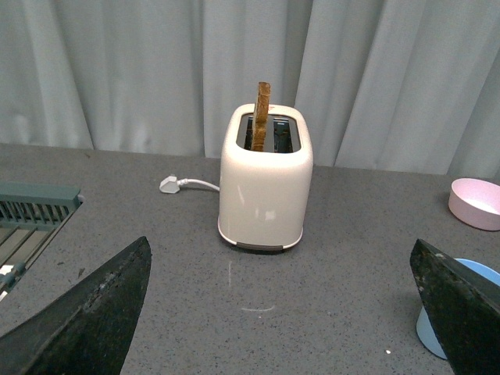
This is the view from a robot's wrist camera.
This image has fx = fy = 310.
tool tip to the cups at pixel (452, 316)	2.0in
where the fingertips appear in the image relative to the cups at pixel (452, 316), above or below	above
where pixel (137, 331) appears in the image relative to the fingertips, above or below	below
